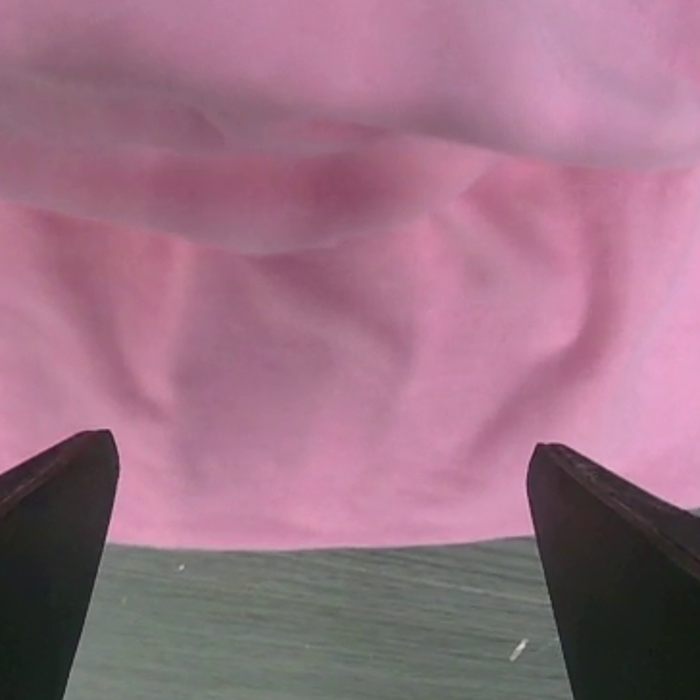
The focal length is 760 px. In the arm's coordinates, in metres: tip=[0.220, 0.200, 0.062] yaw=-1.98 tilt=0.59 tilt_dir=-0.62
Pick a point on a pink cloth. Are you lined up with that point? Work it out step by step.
Pink cloth: pixel (343, 206)
Where the gripper would land: (294, 384)
Error right in the image: about 0.012 m
Error up in the image: about 0.045 m
Image right, in the arm's axes = (cos(yaw), sin(yaw)) = (cos(-1.98), sin(-1.98)) = (-0.398, -0.917)
Image up, in the arm's axes = (-sin(yaw), cos(yaw)) = (0.917, -0.398)
Move = error right * image right + error up * image up = 0.012 * (-0.398, -0.917) + 0.045 * (0.917, -0.398) = (0.036, -0.029) m
Goal = tip + move = (0.220, 0.200) + (0.036, -0.029) = (0.256, 0.171) m
Length of the move = sqrt(0.036^2 + (-0.029)^2) = 0.046 m
Lined up (within 0.02 m)? 0.046 >= 0.02, so no
